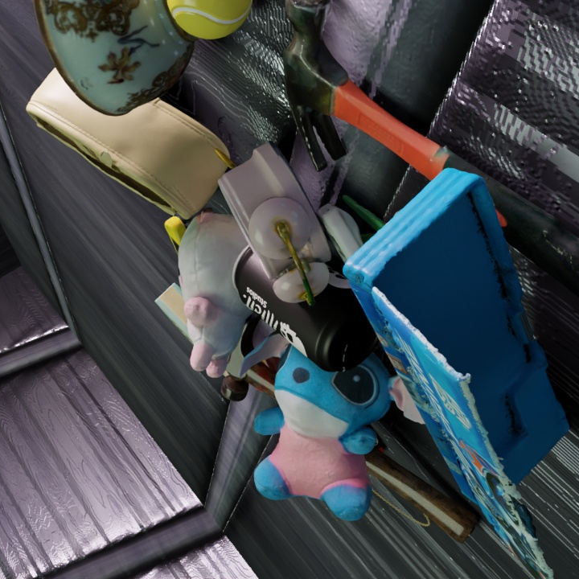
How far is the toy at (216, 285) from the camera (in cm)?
80.4
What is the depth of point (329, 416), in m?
0.70
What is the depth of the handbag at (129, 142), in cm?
80.8
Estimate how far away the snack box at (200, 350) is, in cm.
105.9
